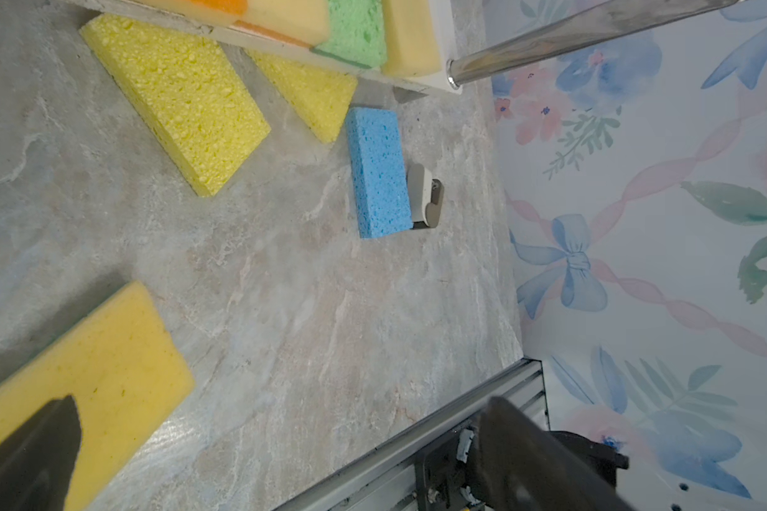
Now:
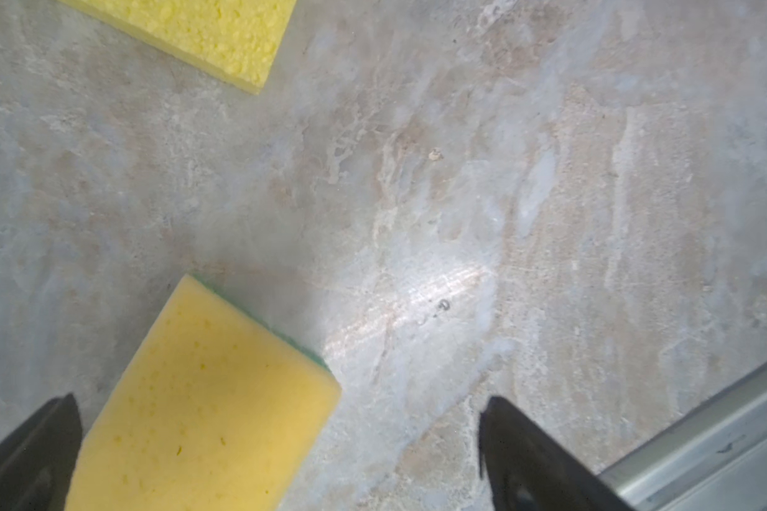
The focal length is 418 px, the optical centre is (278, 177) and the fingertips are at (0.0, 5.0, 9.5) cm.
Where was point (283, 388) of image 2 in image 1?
[167, 370]
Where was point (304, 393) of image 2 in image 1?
[177, 378]
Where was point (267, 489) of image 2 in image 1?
[135, 437]
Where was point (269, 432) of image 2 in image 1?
[150, 396]
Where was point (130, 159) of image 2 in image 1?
[120, 196]
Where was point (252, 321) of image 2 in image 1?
[164, 323]
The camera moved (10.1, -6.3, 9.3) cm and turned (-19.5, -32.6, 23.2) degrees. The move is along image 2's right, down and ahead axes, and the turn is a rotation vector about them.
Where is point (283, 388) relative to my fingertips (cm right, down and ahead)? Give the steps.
Same point in image 1: (167, 370)
Lens distortion: small
With the camera's turn undone = (167, 370) rotated by (19.5, 32.6, -23.2) degrees = (462, 200)
Parallax in y = 200 − 388 = -188 px
Pixels from centre = 200 − 177 = 23 px
Depth = (focal length × move down − pixels from centre × move ahead) ÷ parallax = (418 × (-6.3) − 23 × 9.3) ÷ (-188) = (-2633.4 − 213.9) ÷ (-188) = -2847.3 ÷ (-188) = 15.1 cm
Right of the camera ≈ 0.2 cm
Down from the camera ≈ 7.1 cm
From the fingertips = (right, down, depth) − fingertips = (0.2, 7.1, 15.1) − (0.0, 5.0, 9.5) = (0.2, 2.1, 5.6) cm
Would closing now pinch that exact spot? no
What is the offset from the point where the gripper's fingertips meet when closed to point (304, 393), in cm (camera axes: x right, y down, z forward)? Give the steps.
Same point in image 1: (177, 378)
Lens distortion: small
With the camera's turn undone = (177, 378) rotated by (19.5, 32.6, -23.2) degrees = (474, 204)
Parallax in y = 204 − 393 = -189 px
Pixels from centre = 204 − 177 = 27 px
Depth = (focal length × move down − pixels from centre × move ahead) ÷ parallax = (418 × (-6.3) − 27 × 9.3) ÷ (-189) = (-2633.4 − 251.1) ÷ (-189) = -2884.5 ÷ (-189) = 15.3 cm
Right of the camera ≈ 0.9 cm
Down from the camera ≈ 7.4 cm
From the fingertips = (right, down, depth) − fingertips = (0.9, 7.4, 15.3) − (0.0, 5.0, 9.5) = (0.9, 2.4, 5.8) cm
Would closing now pinch that exact spot? no
